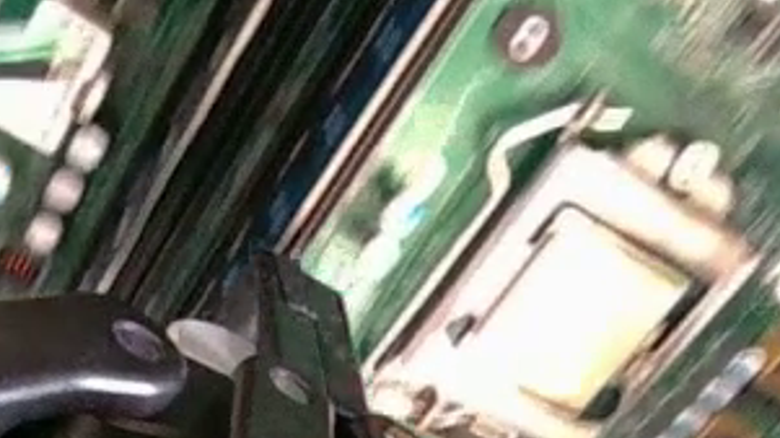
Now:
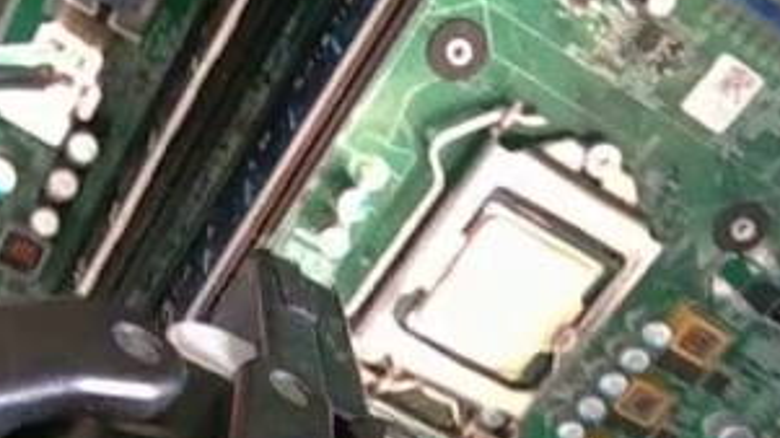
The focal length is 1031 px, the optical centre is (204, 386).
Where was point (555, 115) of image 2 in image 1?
[639, 113]
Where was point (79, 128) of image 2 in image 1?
[80, 129]
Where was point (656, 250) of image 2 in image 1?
[750, 266]
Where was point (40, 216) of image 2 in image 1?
[38, 226]
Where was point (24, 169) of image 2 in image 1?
[18, 177]
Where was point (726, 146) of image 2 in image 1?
out of view
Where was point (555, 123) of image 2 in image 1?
[638, 122]
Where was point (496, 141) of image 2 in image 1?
[567, 143]
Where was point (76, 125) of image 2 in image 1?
[77, 127]
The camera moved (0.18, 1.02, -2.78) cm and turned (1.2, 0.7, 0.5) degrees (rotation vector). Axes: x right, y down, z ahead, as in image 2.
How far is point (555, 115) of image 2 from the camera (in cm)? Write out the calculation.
Same point in image 1: (639, 113)
Lens distortion: small
With the camera's turn undone = (639, 113) rotated by (-1.2, -0.7, -0.5) degrees = (620, 134)
Disparity in x = 620 - 555 = 65 px
Pixels from centre = 620 - 204 = 416 px
Depth = (focal length · move right - pixels from centre · move ahead) / disparity = (1031 · 0.18 - 416 · (-2.78)) / 65 = (185.58 - (-1156.48)) / 65 = 1342.06 / 65 = 20.6 cm
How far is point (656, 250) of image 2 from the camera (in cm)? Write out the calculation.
Same point in image 1: (750, 266)
Lens distortion: small
With the camera's turn undone = (750, 266) rotated by (-1.2, -0.7, -0.5) degrees = (732, 284)
Disparity in x = 732 - 656 = 76 px
Pixels from centre = 732 - 204 = 528 px
Depth = (focal length · move right - pixels from centre · move ahead) / disparity = (1031 · 0.18 - 528 · (-2.78)) / 76 = (185.58 - (-1467.84)) / 76 = 1653.42 / 76 = 21.8 cm
